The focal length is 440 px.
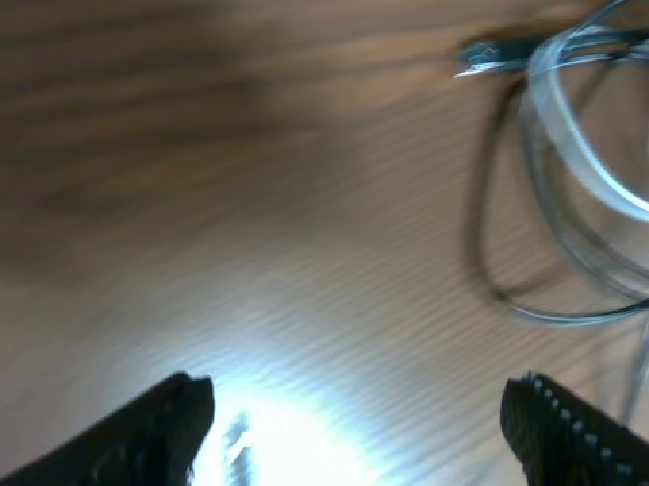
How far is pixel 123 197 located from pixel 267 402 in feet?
0.315

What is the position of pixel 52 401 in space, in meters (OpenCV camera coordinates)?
(-0.093, 0.055, 0.157)

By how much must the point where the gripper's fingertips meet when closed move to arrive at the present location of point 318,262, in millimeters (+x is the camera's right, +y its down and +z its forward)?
(-9, -26, 91)

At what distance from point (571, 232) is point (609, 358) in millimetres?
78

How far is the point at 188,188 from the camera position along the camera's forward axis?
0.170 metres

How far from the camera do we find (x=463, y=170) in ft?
0.679

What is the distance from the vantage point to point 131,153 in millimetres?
164

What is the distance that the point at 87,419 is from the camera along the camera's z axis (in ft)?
0.527

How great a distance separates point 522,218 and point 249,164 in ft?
0.456

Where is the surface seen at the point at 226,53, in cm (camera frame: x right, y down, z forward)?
(-3.8, -7.4, 17.3)

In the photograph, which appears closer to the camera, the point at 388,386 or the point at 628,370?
the point at 388,386

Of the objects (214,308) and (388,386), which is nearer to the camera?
(214,308)

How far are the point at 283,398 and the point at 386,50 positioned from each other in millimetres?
157

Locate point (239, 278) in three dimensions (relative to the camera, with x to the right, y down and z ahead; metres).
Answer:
(-0.033, 0.014, 0.176)

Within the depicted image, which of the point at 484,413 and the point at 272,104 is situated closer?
the point at 272,104

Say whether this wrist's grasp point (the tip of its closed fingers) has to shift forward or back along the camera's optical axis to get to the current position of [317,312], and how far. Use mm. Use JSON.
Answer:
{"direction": "forward", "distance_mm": 91}

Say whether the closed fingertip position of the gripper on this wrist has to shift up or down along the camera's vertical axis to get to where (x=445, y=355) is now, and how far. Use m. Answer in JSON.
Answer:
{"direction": "down", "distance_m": 0.020}

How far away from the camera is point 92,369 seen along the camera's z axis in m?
0.161

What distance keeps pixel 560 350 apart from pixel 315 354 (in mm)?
138

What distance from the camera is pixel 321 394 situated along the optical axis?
187 mm

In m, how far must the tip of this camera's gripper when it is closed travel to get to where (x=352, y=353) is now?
0.097

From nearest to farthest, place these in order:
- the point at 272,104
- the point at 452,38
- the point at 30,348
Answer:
the point at 30,348 → the point at 272,104 → the point at 452,38

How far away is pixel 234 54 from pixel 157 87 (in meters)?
0.032

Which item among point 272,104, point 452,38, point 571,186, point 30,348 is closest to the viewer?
point 30,348

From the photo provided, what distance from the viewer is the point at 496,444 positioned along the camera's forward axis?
215mm

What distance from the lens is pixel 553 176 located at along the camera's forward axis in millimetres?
224

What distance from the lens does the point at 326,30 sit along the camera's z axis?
0.185m
